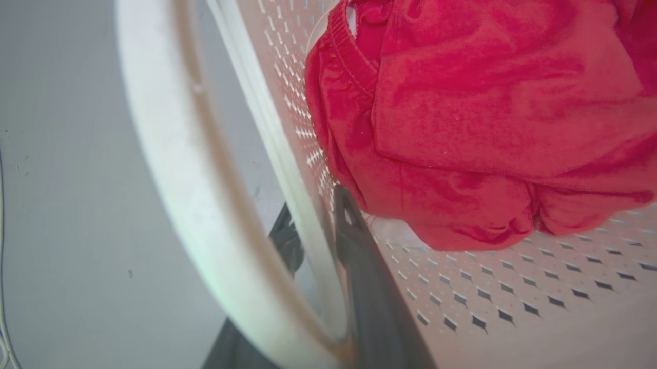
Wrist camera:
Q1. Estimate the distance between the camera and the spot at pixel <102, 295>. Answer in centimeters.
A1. Its depth is about 24.8 centimetres.

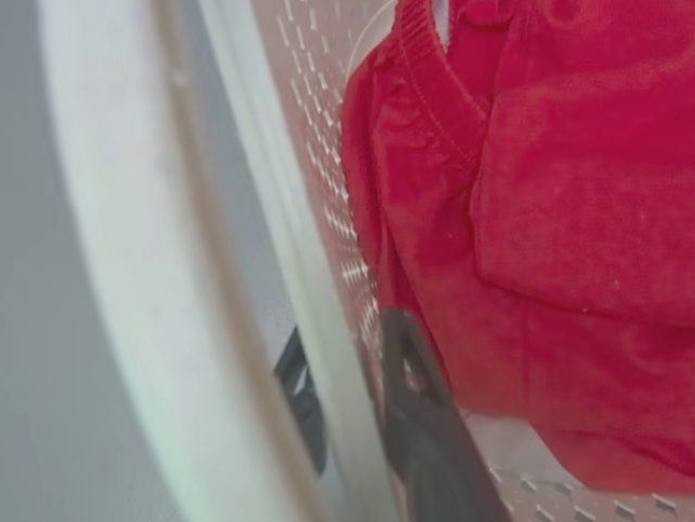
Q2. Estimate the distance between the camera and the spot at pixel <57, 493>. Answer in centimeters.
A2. Its depth is about 45.7 centimetres.

